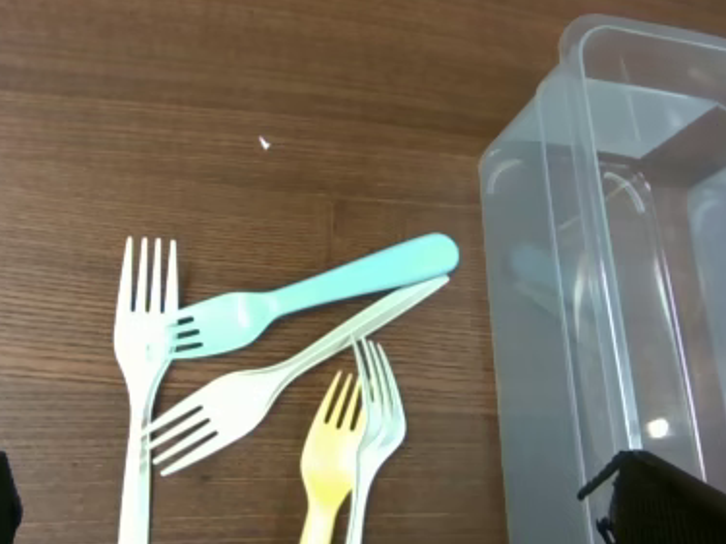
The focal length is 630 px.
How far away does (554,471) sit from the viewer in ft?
0.840

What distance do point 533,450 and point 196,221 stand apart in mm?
181

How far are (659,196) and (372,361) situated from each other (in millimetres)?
208

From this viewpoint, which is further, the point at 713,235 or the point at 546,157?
the point at 713,235

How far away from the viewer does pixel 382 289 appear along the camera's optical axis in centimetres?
30.8

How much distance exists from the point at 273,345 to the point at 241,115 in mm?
121

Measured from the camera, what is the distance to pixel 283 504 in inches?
10.49

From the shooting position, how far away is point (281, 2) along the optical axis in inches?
13.70

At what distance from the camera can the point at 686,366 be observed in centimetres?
35.1

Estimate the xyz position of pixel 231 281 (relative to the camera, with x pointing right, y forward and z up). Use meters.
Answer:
(-0.062, 0.290, -0.004)

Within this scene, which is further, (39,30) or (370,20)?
(370,20)

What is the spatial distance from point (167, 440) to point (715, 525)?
0.224 meters

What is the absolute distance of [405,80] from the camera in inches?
14.03

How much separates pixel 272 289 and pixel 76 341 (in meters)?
0.089

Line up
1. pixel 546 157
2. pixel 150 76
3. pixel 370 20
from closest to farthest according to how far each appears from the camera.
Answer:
pixel 546 157 < pixel 150 76 < pixel 370 20

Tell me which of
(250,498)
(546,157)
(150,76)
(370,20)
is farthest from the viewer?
(370,20)

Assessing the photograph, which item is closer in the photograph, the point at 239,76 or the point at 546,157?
the point at 546,157

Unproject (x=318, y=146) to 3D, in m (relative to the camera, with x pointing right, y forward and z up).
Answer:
(-0.024, 0.326, 0.066)

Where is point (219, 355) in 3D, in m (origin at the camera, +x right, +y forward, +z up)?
(-0.064, 0.277, -0.037)

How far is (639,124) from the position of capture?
1.110ft

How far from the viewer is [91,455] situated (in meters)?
0.249

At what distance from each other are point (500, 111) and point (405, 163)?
73 millimetres

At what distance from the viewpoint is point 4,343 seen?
0.826 ft
